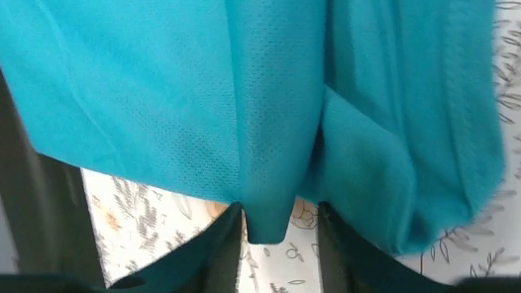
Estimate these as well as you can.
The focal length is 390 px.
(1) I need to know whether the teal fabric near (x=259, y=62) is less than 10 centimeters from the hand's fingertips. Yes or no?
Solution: Yes.
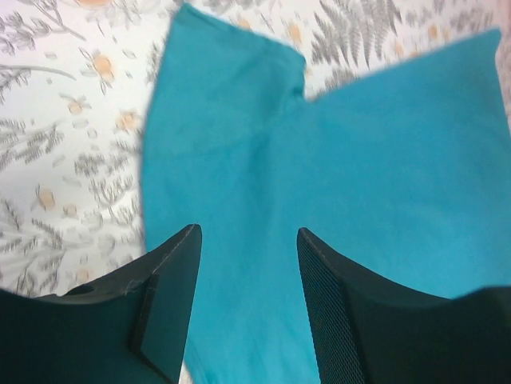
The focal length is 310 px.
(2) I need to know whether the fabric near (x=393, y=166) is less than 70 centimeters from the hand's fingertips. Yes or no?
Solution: Yes.
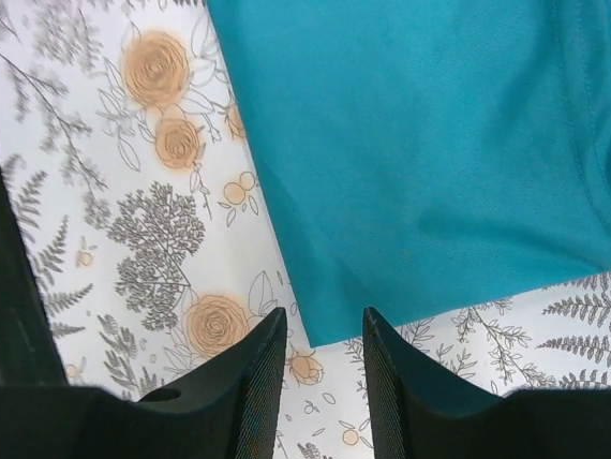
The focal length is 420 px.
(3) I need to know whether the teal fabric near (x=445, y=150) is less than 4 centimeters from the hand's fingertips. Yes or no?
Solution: No.
